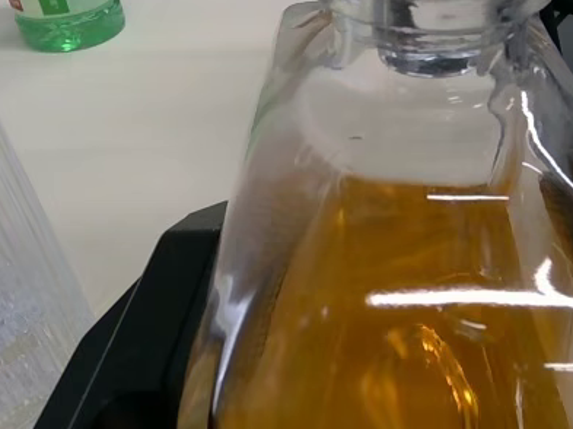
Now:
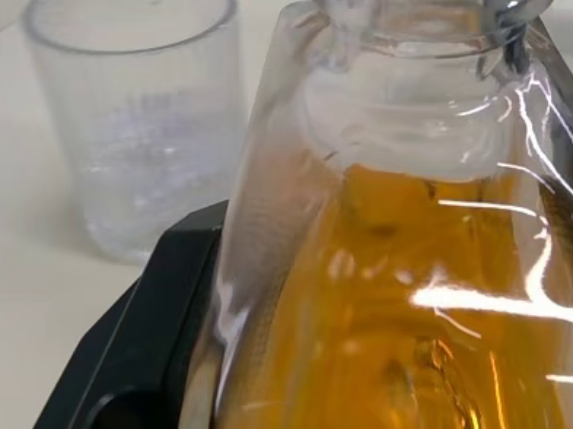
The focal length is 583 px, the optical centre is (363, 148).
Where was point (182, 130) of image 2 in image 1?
out of view
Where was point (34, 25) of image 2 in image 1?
out of view
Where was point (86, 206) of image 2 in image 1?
out of view
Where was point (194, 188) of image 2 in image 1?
out of view
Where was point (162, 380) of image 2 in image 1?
on the gripper
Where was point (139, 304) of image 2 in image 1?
on the gripper
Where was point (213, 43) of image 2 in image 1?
out of view
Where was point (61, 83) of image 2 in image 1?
out of view
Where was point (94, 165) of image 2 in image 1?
out of view
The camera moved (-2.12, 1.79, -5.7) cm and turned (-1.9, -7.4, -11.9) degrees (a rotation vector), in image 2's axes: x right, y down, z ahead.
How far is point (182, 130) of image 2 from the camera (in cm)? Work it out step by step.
In image 1: out of view, so can't triangulate
Depth by eye ≈ 19.5 cm
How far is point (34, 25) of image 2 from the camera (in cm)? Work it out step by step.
In image 1: out of view, so can't triangulate
Depth by eye ≈ 18.5 cm
